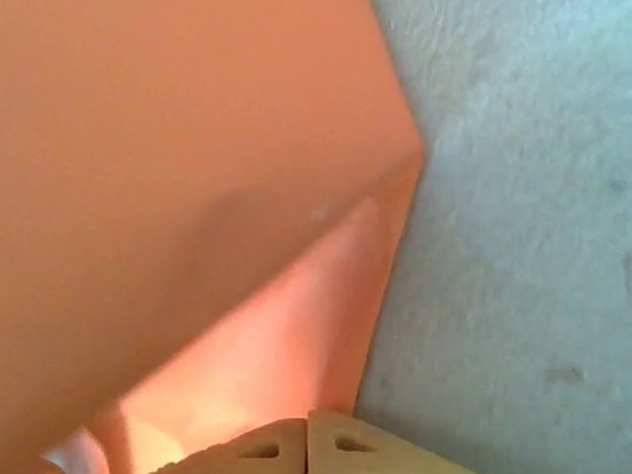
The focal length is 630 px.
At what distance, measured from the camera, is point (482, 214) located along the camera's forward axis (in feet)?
0.24

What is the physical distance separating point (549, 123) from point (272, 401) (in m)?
0.06

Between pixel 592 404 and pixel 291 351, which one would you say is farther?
pixel 291 351

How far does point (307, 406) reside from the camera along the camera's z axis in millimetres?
96

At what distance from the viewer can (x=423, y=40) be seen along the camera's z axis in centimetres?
7.4

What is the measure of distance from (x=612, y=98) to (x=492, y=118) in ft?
0.04

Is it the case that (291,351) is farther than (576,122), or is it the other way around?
(291,351)

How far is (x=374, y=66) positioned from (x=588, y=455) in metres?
0.05

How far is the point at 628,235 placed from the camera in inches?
2.55

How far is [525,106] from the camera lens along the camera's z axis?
0.223ft

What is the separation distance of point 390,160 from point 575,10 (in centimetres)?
2.6

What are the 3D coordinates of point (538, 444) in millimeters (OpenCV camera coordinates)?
(27, 25, 77)

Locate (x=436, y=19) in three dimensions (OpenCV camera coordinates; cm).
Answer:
(1.4, -2.5, 7.2)

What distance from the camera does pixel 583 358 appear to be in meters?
0.07

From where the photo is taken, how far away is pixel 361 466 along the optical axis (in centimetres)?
7.5

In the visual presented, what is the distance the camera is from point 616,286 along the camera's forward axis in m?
0.07
